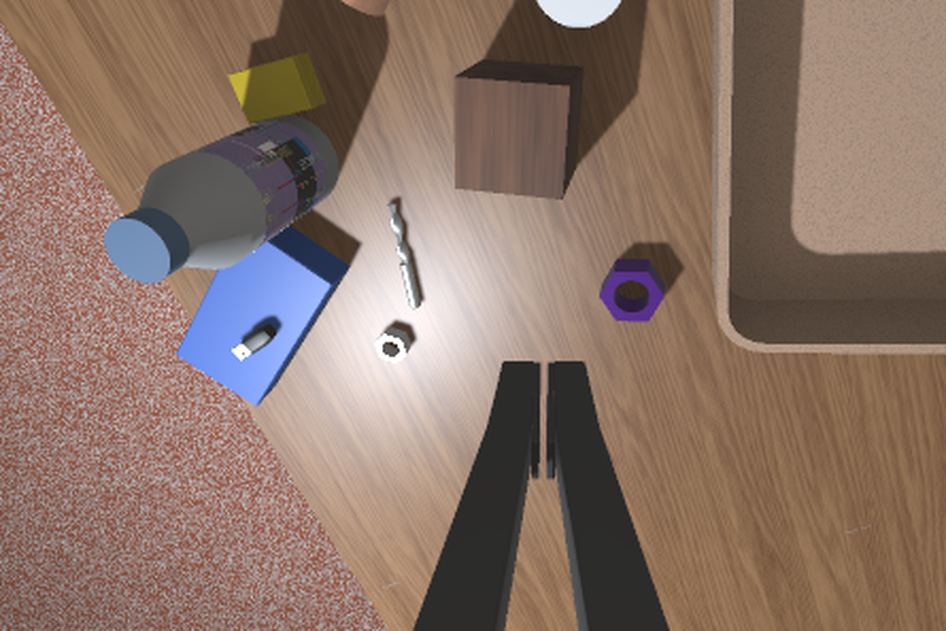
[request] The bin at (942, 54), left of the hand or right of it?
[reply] Right
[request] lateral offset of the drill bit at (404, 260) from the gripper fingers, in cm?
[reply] Left 8.6 cm
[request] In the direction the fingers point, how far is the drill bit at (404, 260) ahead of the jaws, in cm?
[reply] 22.2 cm
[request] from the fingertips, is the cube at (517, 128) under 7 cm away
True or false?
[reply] False
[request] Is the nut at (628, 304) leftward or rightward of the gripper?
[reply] Right
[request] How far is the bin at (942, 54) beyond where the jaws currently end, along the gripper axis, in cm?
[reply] 17.8 cm
